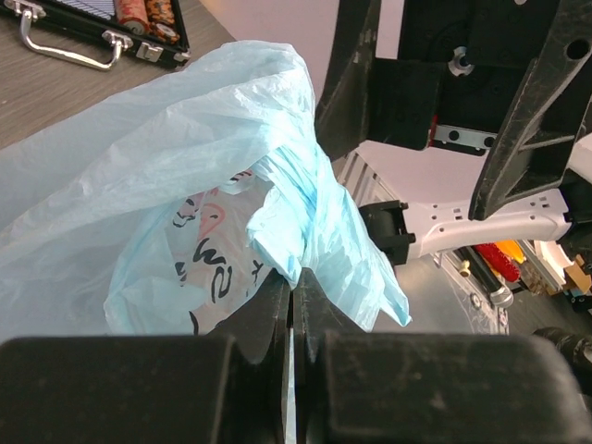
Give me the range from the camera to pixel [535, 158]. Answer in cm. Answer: About 19.8 centimeters.
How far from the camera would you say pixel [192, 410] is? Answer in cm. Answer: Around 3.0 centimeters.
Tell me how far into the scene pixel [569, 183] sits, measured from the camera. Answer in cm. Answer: Roughly 47.2 centimeters from the viewpoint.
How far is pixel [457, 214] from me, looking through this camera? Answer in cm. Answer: Maybe 50.3 centimeters.
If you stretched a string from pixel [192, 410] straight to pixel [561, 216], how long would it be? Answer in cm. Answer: About 53.6 centimeters apart.
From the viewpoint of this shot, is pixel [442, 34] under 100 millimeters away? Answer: No.
